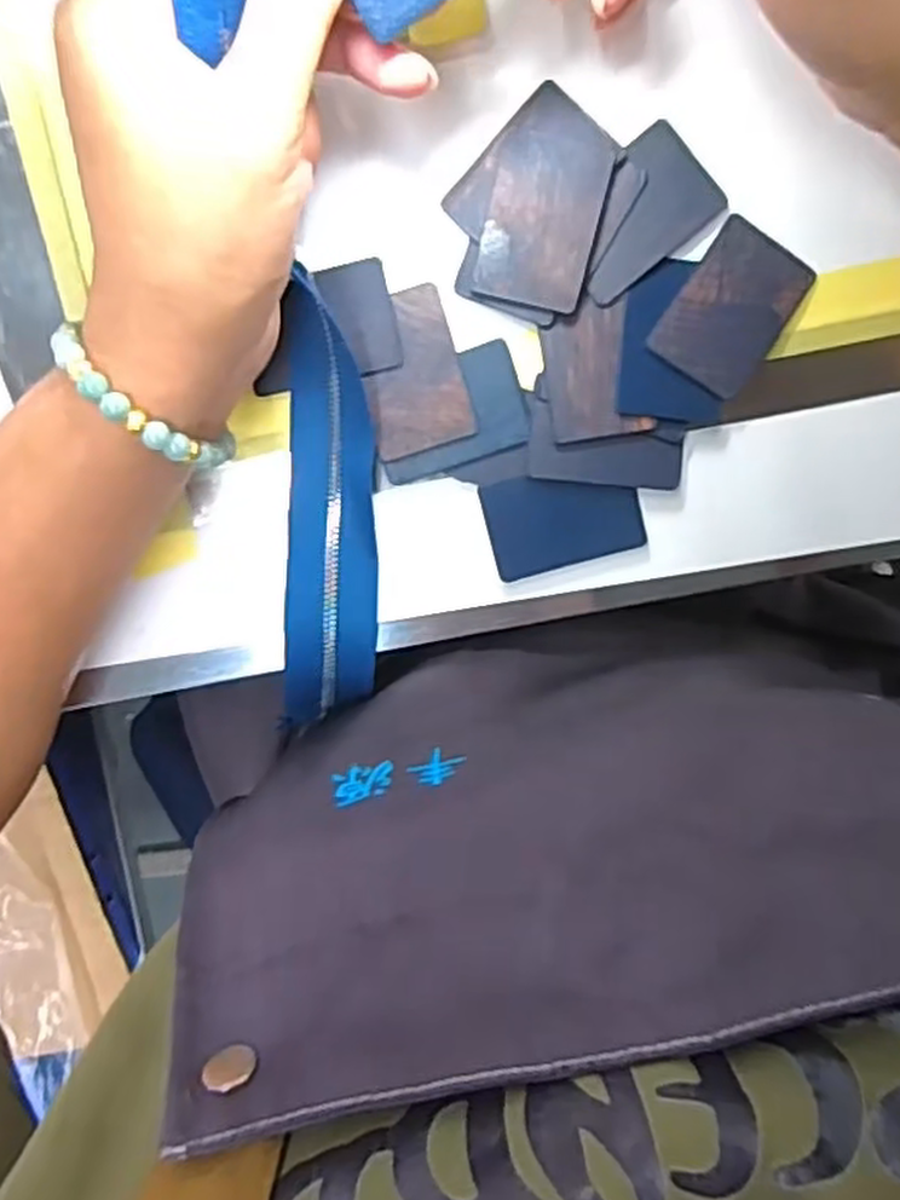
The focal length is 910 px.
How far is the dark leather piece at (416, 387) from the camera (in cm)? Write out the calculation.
Edge pixels: (394, 294), (439, 447)
Physical size ≈ 5.3 cm
Size in the image = √((439 - 394)² + (447 - 294)²) = 159 px
Depth = focal length · physical size / size in the image = 910 · 5.3 / 159 = 30.3 cm
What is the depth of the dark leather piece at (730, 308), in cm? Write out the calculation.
Edge pixels: (779, 244), (687, 377)
Physical size ≈ 5.3 cm
Size in the image = √((779 - 687)² + (377 - 244)²) = 162 px
Depth = focal length · physical size / size in the image = 910 · 5.3 / 162 = 29.8 cm
